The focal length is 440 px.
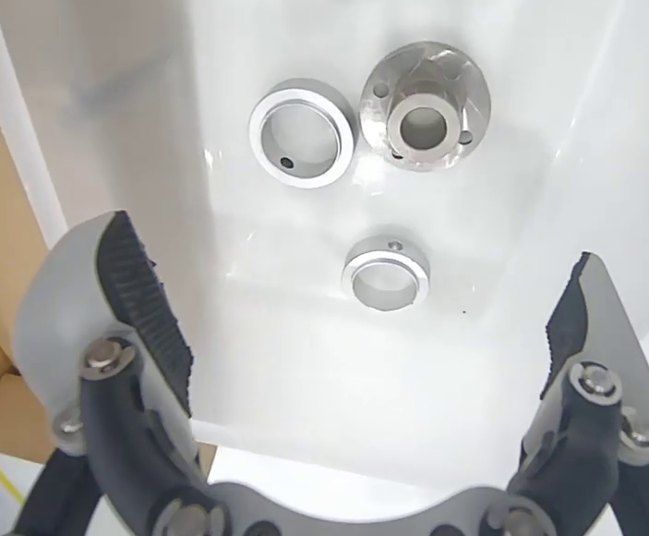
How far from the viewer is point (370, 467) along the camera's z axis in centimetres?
20.8

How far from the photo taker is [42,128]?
13.0 centimetres

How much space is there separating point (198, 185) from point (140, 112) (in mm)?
63

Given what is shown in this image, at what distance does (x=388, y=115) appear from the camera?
174mm

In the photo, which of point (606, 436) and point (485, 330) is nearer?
point (606, 436)

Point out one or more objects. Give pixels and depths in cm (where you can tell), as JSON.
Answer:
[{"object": "small ring", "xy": [385, 283]}, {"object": "clear tray", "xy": [8, 19]}, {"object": "flanged hub", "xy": [424, 117], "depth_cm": 17.3}, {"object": "big ring", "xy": [300, 131]}]

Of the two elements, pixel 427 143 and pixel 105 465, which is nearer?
pixel 105 465

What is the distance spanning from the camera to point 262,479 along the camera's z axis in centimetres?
44.0

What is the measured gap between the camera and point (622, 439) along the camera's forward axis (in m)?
0.077

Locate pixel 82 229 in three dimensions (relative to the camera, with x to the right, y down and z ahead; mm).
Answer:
(-52, -8, 97)

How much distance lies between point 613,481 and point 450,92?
0.463 ft

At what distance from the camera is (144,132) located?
184mm

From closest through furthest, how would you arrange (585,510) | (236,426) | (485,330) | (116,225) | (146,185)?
(585,510) < (116,225) < (146,185) < (236,426) < (485,330)

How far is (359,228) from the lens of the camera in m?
0.241

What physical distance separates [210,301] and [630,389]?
0.236 meters

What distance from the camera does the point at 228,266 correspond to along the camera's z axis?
278 mm

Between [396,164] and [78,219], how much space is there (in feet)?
0.428

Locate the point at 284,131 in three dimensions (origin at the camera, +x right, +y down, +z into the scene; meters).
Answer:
(-0.019, -0.065, 0.210)
